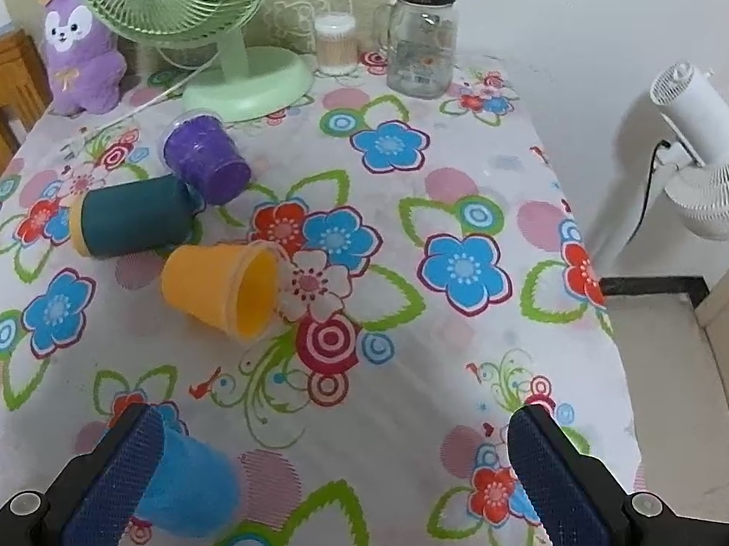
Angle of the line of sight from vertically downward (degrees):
36°
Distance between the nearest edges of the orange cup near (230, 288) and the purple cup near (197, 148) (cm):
8.5 centimetres
